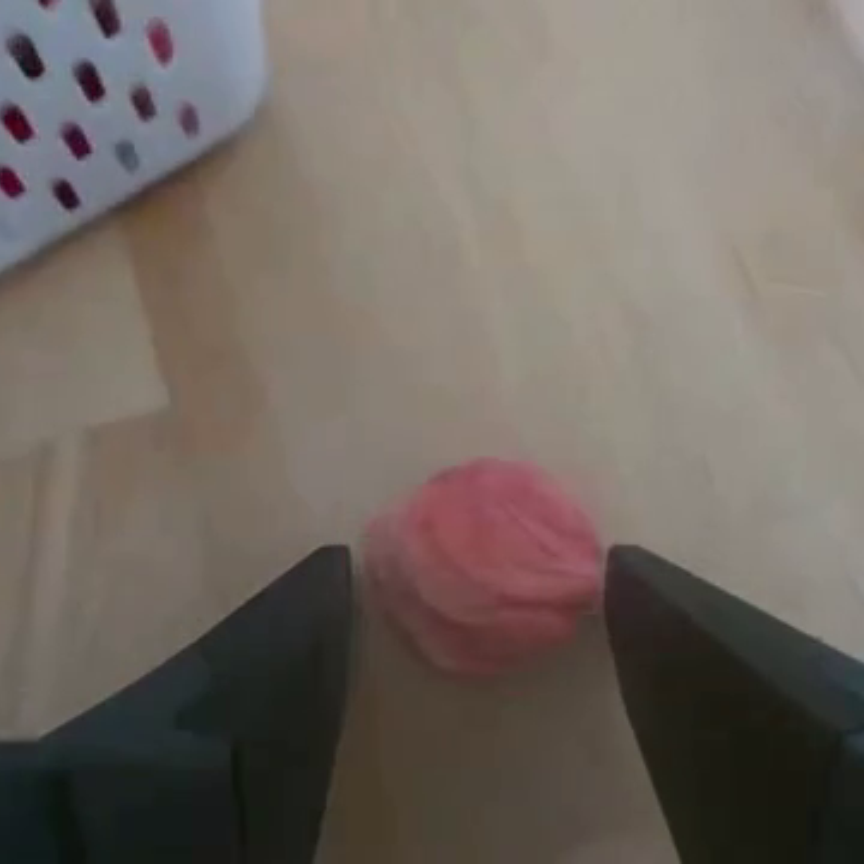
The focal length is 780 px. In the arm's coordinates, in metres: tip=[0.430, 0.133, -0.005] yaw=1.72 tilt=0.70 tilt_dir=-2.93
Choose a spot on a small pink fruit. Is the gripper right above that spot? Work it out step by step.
Small pink fruit: at (481, 565)
Where the gripper would land: (492, 568)
Error right in the picture ≈ -0.002 m
Error up in the picture ≈ 0.000 m
Picture right, in the arm's axes = (cos(yaw), sin(yaw)) = (cos(1.72), sin(1.72)) = (-0.149, 0.989)
Picture up, in the arm's axes = (-sin(yaw), cos(yaw)) = (-0.989, -0.149)
Move = error right × picture right + error up × picture up = -0.002 × (-0.149, 0.989) + 0.000 × (-0.989, -0.149) = (0.000, -0.002) m
Goal = tip + move = (0.430, 0.133) + (0.000, -0.002) = (0.430, 0.131) m
Length of the move = √(0.000² + (-0.002)²) = 0.002 m
Lined up (within 0.02 m)? 0.002 < 0.02, so yes
